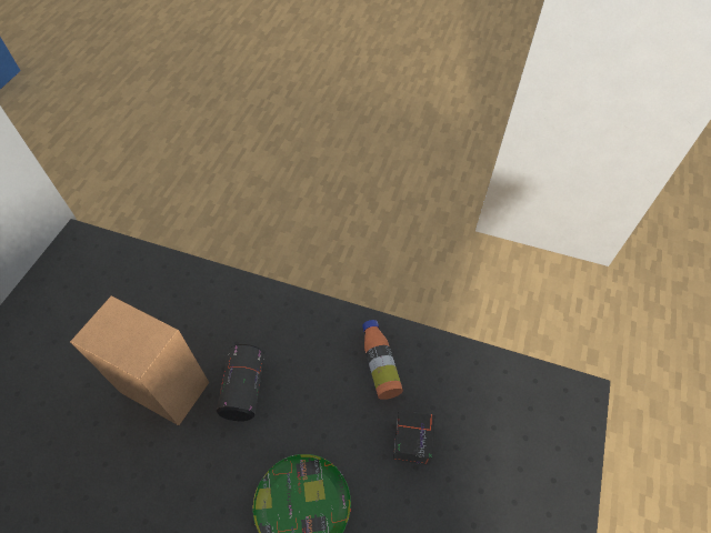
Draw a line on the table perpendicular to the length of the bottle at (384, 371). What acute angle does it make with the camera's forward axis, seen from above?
76 deg
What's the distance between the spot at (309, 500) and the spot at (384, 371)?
24.7 centimeters
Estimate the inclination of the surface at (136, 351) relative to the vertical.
90 deg
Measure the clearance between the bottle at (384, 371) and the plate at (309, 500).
13.9 centimeters
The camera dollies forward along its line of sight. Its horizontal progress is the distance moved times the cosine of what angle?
56 deg
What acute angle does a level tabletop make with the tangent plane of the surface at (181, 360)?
90 deg
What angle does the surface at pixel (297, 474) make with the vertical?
89 deg
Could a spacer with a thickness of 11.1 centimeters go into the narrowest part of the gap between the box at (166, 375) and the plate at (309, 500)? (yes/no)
yes
